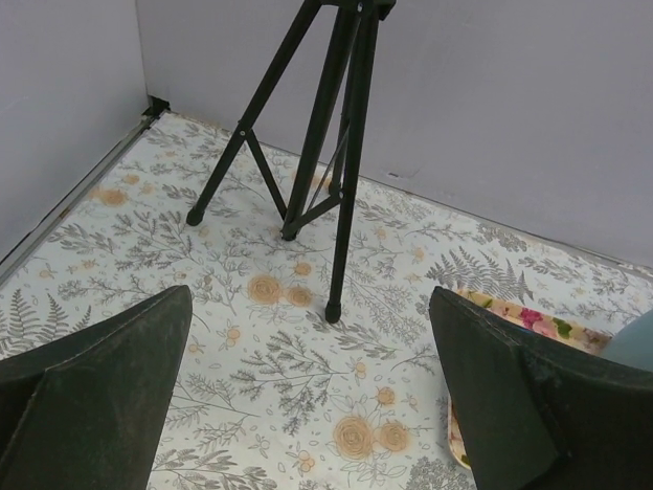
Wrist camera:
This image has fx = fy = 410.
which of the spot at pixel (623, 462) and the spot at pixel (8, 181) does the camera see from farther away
The spot at pixel (8, 181).

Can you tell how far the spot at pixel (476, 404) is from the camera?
11.0 cm.

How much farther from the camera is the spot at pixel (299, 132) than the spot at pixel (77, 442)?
54.0 cm.

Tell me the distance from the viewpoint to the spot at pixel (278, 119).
60.8 cm.

